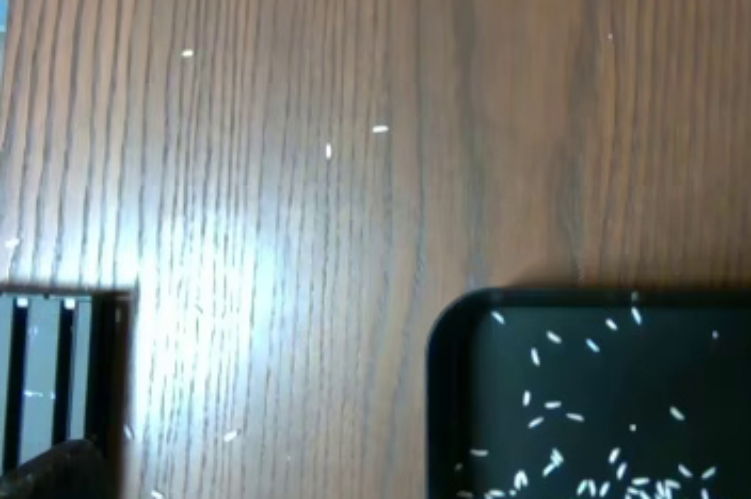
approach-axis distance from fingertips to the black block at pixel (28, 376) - 155 millimetres
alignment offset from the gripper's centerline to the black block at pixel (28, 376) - left 166 millimetres and down 106 millimetres
